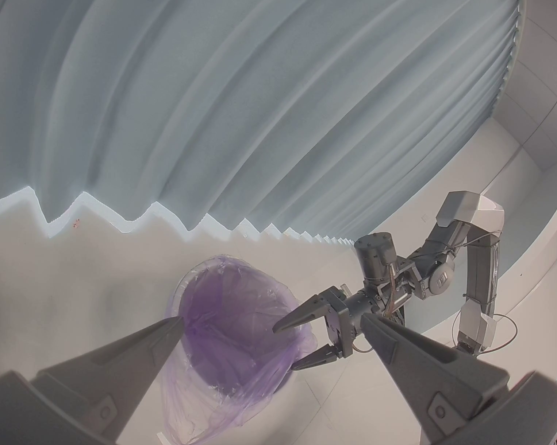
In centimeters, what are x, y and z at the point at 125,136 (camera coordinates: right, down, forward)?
(-32.3, -18.6, 30.6)

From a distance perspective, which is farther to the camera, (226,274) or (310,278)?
(310,278)

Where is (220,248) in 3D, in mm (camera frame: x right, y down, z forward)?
(-206, 94, 652)

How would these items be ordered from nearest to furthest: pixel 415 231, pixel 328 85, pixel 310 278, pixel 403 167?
pixel 328 85 → pixel 310 278 → pixel 403 167 → pixel 415 231

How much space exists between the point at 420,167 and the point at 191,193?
5.631ft

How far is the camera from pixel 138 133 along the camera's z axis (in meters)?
0.31

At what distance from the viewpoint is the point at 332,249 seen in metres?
1.56

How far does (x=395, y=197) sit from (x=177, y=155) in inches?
71.96

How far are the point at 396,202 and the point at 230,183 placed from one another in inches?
74.78

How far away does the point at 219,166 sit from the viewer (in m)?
0.48

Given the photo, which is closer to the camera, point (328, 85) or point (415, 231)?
point (328, 85)

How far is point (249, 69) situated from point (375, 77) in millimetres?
361

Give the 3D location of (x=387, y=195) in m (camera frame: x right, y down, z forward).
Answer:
(0.928, -0.230, 1.475)

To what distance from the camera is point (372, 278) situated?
0.24 m

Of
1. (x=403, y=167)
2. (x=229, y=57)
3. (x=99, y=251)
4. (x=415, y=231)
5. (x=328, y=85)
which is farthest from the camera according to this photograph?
(x=415, y=231)

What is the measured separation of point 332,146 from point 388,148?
16.89 inches

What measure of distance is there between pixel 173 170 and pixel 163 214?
0.511 ft

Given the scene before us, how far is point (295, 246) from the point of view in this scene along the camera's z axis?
3.603 feet

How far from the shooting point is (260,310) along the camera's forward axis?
34.3 centimetres

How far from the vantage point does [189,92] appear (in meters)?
0.28

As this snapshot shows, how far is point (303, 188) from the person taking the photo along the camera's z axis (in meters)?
0.74

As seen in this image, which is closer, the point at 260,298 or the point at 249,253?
the point at 260,298

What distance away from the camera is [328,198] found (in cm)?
99.9
